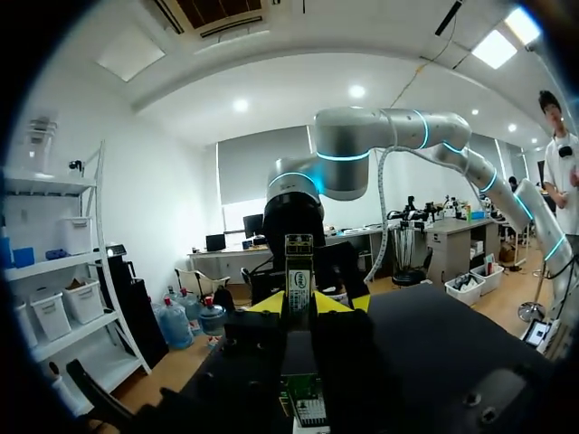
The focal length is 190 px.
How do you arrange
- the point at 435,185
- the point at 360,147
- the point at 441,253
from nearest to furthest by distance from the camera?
the point at 360,147 → the point at 441,253 → the point at 435,185

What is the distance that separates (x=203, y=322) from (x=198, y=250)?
58.37 inches

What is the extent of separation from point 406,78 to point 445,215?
80.14 inches

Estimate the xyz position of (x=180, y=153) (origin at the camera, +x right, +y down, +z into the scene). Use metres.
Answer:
(-1.814, -1.044, 2.384)

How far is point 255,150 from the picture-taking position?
2971 mm

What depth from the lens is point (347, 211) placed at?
287.6 centimetres

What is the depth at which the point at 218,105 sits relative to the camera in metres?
1.878

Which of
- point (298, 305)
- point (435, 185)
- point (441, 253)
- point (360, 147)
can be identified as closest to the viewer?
point (298, 305)

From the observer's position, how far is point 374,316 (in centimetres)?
45.2

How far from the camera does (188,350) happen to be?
3.931 feet

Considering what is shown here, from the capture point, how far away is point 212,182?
3.064 m

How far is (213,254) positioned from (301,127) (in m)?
2.397

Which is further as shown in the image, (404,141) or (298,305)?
(404,141)

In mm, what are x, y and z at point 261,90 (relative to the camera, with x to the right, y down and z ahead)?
(-423, -1503, 1794)

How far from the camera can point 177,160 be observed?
7.601ft

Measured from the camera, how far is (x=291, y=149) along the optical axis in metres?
2.917

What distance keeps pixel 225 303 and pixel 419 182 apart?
330.3 centimetres

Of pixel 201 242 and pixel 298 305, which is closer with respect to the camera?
pixel 298 305

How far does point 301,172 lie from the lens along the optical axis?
1.158 ft

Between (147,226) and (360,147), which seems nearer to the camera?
(360,147)

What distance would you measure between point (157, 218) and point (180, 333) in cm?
138.2

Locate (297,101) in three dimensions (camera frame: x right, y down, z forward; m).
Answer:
(-0.018, -1.568, 2.148)

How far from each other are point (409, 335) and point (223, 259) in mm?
3155
